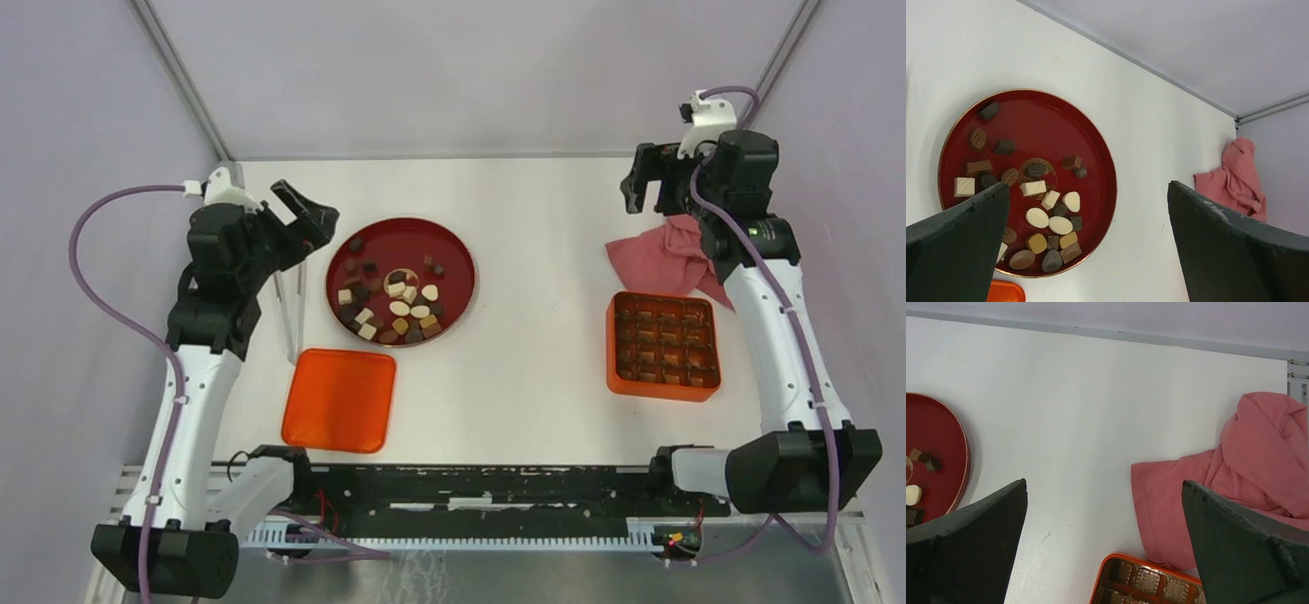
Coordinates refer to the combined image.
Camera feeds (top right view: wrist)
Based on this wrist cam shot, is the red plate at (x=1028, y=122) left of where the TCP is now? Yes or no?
yes
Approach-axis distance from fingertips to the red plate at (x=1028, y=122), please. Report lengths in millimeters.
257 millimeters along the approach axis.
